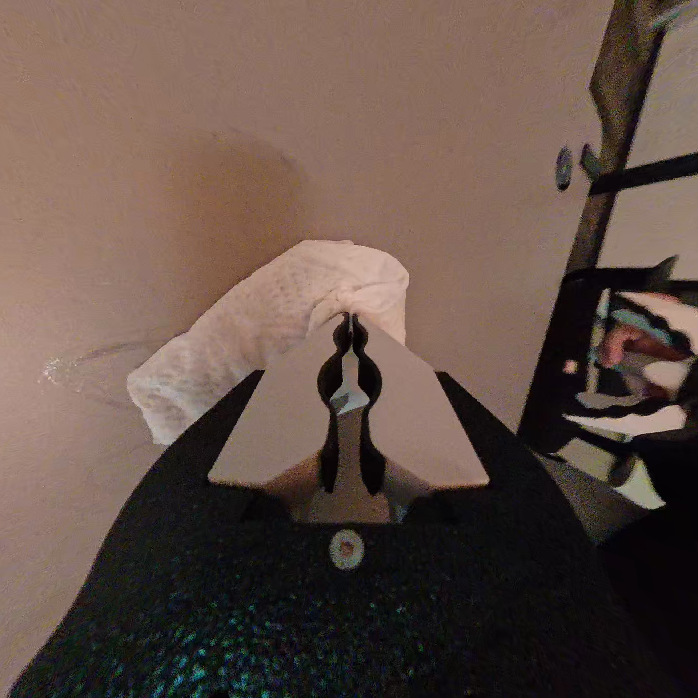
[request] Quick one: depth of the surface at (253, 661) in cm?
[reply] 3.9 cm
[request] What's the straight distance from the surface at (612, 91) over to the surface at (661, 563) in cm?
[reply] 303.8 cm
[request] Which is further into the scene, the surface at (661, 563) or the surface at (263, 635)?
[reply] the surface at (661, 563)
